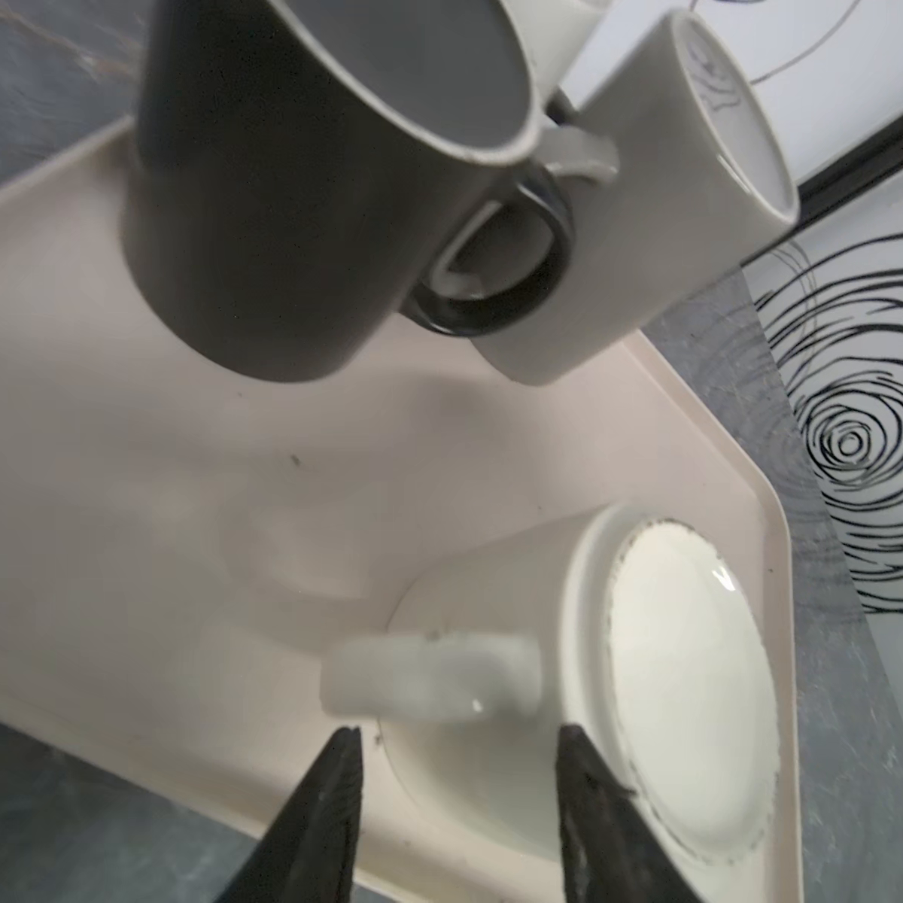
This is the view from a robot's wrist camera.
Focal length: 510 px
Does the upside-down mug at (666,686) lie within pixel columns width / 2 to width? -> Yes.
Which side of the image centre is crowded by the upside-down mug at (666,686), right or left? -> Right.
Because of the tray at (15,468), which side of the frame is the safe lane, left or right? -> Right.
